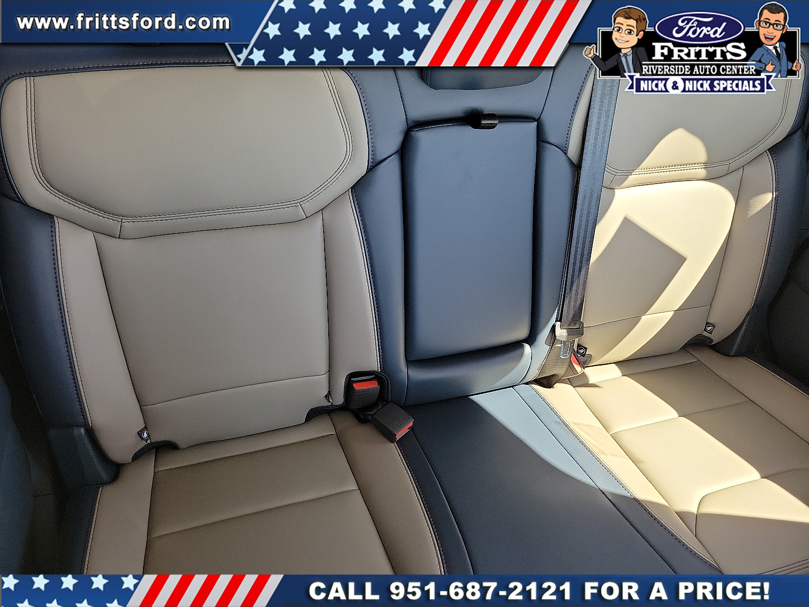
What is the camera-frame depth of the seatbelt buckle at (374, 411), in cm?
96.8
